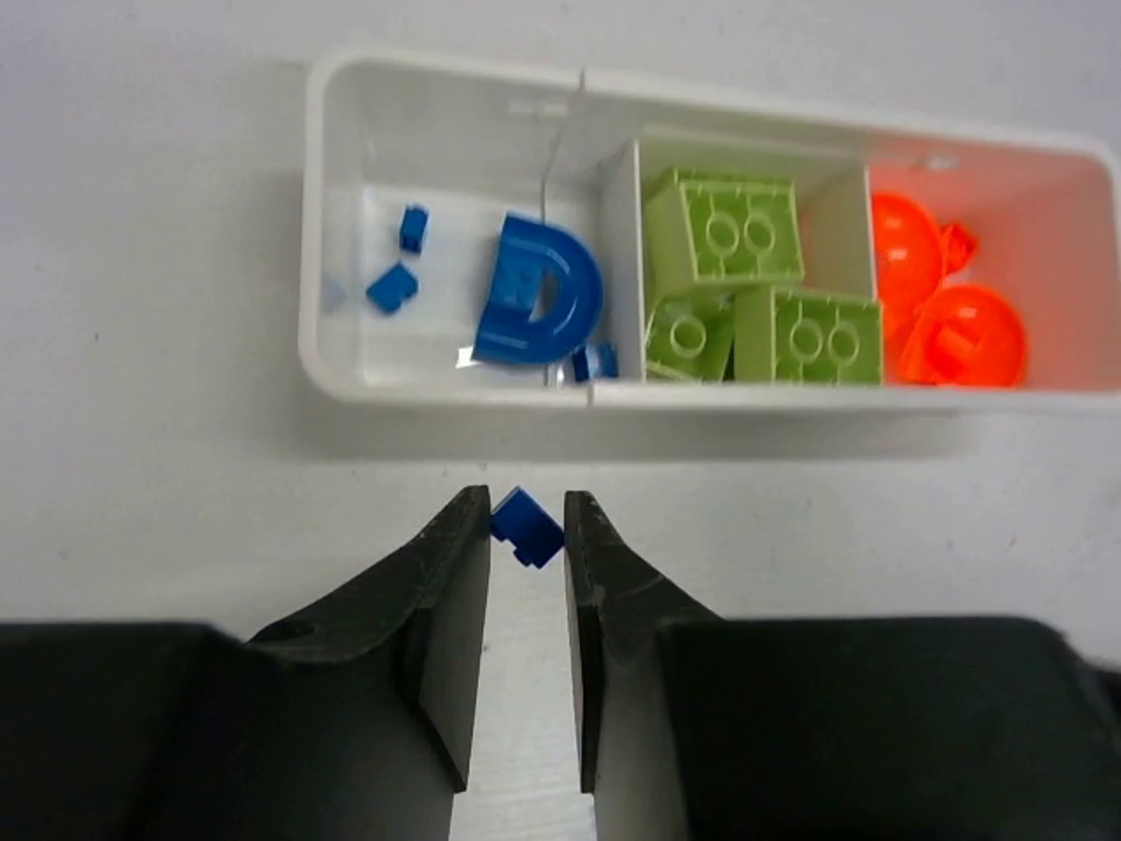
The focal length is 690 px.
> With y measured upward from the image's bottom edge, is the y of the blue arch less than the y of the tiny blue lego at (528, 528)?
no
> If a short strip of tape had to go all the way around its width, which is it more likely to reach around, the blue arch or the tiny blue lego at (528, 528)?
the tiny blue lego
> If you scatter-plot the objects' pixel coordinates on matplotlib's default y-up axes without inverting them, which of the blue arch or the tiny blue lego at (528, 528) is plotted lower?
the blue arch
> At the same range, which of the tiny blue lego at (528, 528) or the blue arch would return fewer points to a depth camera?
the tiny blue lego
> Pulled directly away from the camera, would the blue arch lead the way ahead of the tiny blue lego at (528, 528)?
yes
